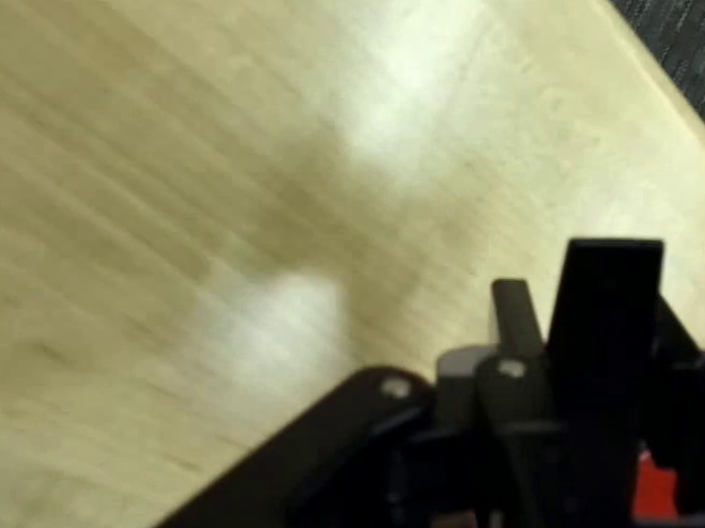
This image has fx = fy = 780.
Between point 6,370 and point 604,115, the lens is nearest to point 6,370.
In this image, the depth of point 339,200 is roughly 17.4 centimetres.
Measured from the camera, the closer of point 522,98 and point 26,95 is point 26,95.
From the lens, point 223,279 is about 16.9 centimetres away.
